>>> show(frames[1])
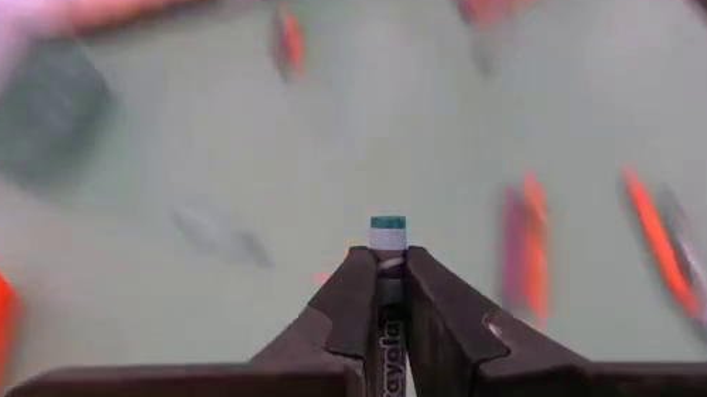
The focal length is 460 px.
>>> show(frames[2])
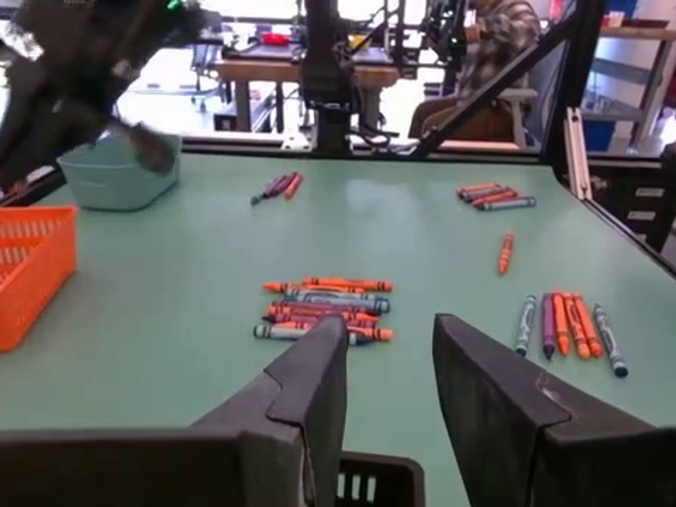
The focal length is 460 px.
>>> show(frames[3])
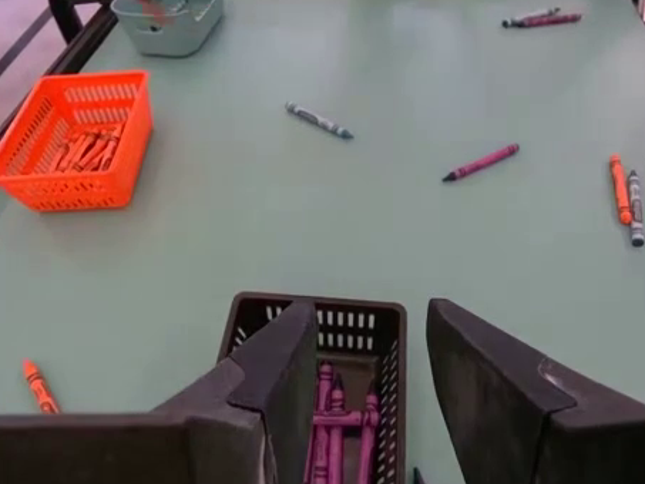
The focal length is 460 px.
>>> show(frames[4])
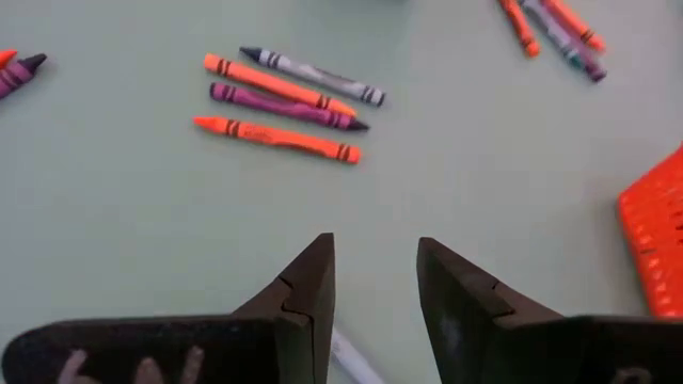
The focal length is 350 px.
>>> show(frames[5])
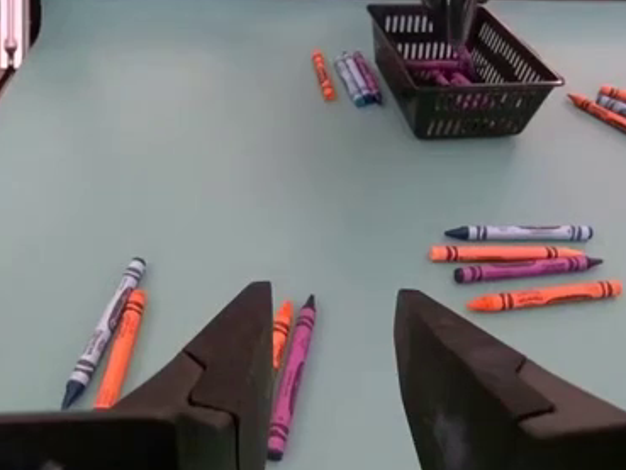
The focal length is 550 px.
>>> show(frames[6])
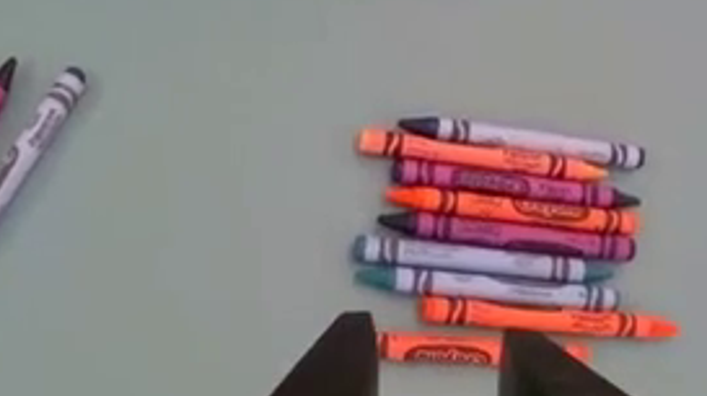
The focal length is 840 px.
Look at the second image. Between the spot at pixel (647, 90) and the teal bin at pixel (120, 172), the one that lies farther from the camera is the spot at pixel (647, 90).
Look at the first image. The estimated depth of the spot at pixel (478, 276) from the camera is 295 millimetres.
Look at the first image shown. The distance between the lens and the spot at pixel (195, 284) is 332 millimetres.
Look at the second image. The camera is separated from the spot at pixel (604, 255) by 509 millimetres.
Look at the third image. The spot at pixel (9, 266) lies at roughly 411 millimetres from the camera.
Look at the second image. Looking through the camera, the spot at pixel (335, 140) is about 768 millimetres away.
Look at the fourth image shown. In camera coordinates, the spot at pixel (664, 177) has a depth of 198 millimetres.
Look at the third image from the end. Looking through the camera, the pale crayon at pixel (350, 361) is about 146 millimetres away.
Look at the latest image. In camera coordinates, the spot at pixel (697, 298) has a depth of 298 millimetres.
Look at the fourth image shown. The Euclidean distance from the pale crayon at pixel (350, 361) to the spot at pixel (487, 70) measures 216 millimetres.
